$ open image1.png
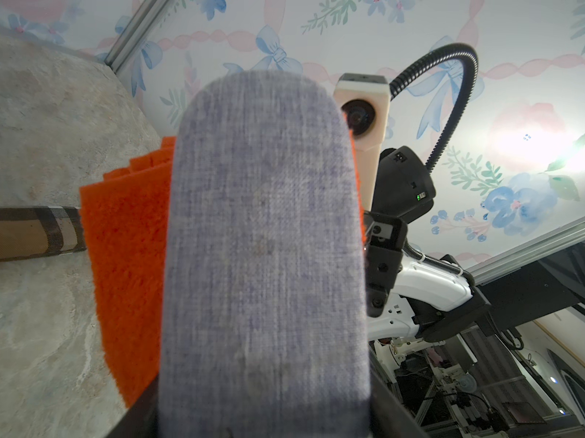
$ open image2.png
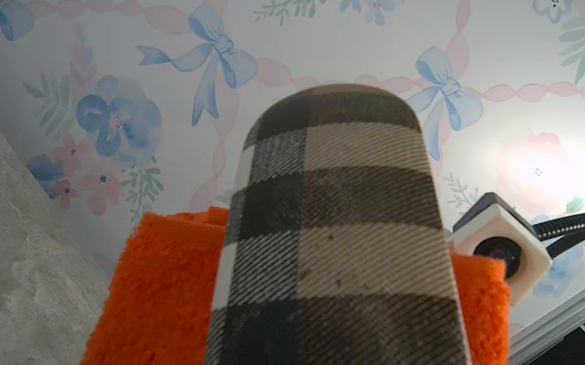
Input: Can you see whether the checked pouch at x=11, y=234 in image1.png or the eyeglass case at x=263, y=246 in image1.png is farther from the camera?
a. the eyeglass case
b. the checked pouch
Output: b
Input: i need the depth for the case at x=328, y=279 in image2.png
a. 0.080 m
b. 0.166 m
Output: a
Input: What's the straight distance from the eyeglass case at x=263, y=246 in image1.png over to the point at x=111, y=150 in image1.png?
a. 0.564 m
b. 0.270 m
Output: a
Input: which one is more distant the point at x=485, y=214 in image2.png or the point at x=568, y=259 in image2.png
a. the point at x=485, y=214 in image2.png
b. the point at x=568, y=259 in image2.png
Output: b
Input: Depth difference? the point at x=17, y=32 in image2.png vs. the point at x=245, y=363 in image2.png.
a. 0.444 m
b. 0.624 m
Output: b
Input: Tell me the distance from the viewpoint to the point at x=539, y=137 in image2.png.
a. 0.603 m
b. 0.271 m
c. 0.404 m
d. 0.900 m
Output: a
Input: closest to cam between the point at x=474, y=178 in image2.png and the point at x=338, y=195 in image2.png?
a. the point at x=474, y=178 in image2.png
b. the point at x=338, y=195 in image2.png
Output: b
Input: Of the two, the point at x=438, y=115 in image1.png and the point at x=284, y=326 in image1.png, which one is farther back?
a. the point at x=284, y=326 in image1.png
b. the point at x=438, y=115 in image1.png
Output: b
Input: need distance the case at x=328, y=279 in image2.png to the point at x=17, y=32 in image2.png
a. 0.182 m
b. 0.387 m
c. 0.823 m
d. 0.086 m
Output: c
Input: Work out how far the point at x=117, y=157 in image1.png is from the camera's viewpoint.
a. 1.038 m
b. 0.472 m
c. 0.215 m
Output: b
